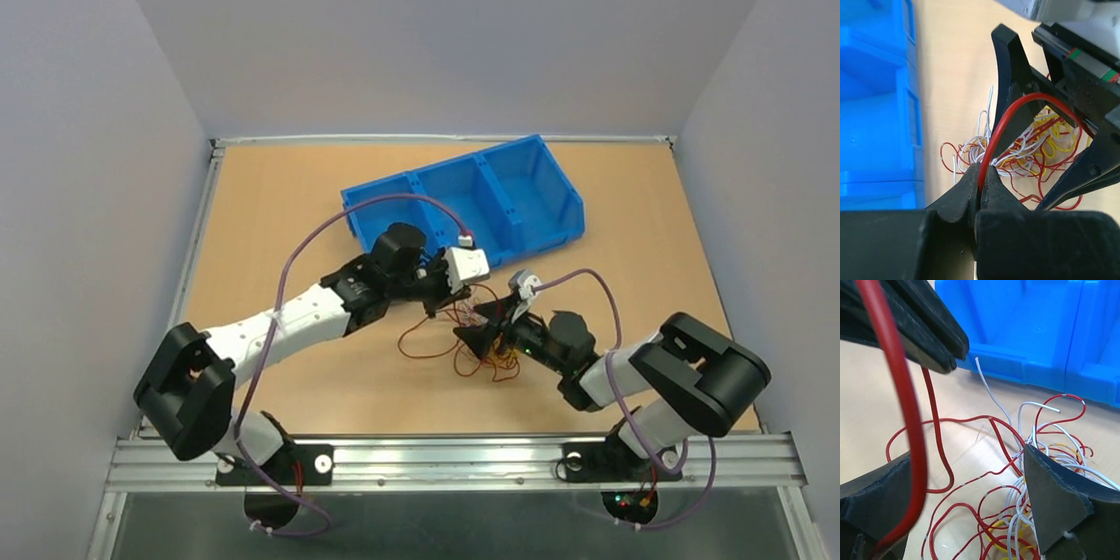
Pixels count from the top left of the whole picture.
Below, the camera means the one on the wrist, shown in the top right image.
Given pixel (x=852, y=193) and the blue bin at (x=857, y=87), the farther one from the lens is the blue bin at (x=857, y=87).
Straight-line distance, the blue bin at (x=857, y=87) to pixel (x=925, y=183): 17 cm.
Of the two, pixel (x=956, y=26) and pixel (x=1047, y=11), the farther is pixel (x=956, y=26).
